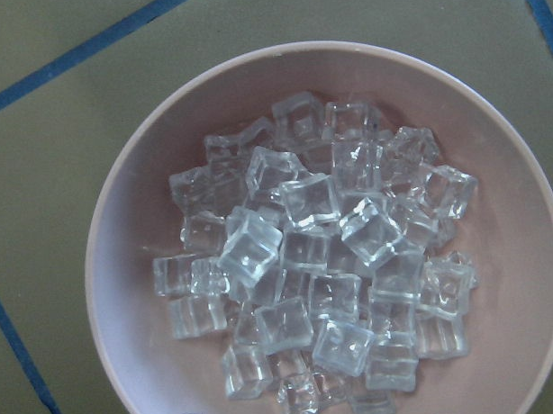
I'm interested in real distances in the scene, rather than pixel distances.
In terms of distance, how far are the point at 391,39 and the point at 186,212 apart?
0.163m

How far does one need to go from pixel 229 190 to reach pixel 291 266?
0.054 metres

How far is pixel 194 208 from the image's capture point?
8.88 inches

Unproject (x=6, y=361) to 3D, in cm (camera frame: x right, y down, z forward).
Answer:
(-19.1, 10.9, 29.7)

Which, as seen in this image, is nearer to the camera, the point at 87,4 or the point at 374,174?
the point at 374,174

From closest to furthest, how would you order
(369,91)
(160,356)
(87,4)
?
(369,91) → (160,356) → (87,4)

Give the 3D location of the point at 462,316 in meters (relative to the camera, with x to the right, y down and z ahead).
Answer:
(0.094, 0.055, 0.211)

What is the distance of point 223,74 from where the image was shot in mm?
171

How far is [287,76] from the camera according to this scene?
0.617 ft

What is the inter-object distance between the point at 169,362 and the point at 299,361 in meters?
0.068

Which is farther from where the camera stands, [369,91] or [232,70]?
[369,91]

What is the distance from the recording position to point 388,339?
21.1 centimetres

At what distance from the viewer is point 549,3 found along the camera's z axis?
246 millimetres

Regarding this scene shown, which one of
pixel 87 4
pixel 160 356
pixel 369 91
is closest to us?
pixel 369 91

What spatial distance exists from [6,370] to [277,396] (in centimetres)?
20.2

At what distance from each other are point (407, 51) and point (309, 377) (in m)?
0.201

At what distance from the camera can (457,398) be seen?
209 millimetres

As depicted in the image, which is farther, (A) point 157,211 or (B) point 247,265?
(A) point 157,211

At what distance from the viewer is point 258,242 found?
0.623ft

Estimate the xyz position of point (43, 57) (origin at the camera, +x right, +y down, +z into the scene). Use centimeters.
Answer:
(-15.3, -9.9, 27.4)

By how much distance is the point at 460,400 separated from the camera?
0.682 feet

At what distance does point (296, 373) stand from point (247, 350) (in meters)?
0.030

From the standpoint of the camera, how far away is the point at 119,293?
0.199m
